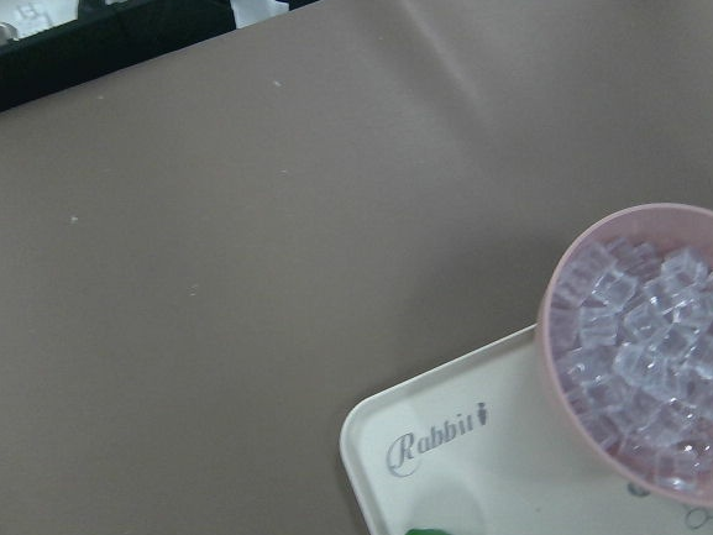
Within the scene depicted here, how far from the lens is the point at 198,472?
41.5 centimetres

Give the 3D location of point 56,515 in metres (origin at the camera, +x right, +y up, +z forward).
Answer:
(-0.211, -0.175, 0.399)

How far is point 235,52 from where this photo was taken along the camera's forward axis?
1.816ft

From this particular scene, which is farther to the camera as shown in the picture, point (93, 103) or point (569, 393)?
point (93, 103)

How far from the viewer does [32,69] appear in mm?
504

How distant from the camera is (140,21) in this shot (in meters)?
0.518

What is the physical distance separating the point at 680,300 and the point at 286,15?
0.438 meters

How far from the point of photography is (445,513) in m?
0.414

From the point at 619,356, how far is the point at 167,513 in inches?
13.28

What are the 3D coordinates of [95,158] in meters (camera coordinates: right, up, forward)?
(-0.228, 0.095, 0.504)

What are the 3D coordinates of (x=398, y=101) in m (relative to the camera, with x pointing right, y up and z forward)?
(0.040, 0.156, 0.544)

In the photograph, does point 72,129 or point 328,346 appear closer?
point 328,346

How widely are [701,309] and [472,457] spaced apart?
0.198m

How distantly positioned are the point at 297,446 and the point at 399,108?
0.318m

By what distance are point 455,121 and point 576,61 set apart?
0.148 m

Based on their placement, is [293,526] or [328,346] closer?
[293,526]

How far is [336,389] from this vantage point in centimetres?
44.3

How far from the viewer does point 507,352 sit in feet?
1.512

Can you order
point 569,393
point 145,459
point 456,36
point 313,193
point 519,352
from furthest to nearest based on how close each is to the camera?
point 456,36, point 313,193, point 519,352, point 145,459, point 569,393

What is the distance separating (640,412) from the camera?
39.1cm

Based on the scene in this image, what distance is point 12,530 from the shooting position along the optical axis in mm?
393

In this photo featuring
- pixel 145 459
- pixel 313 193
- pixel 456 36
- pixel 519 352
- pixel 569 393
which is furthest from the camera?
pixel 456 36

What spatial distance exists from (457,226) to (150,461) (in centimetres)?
30.9
